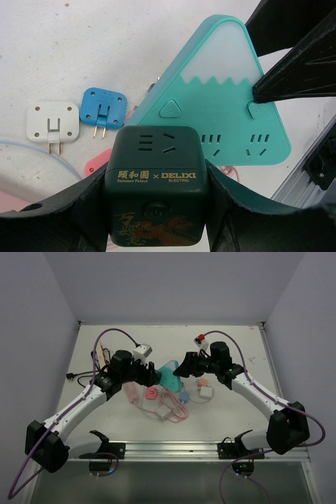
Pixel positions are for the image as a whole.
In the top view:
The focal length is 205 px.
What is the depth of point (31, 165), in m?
0.274
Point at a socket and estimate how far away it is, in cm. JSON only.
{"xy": [220, 100], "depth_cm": 14.4}
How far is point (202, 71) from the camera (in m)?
0.132
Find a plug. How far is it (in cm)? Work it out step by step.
Pixel: (152, 189)
Endpoints: (104, 186), (208, 186)
Apparent size = 208 − 104 = 104 px
Physical size ≈ 5.1 cm
Distance from the camera = focal length × physical size / apparent size = 205 × 5.1 / 104 = 10.1 cm
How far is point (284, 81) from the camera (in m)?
0.135
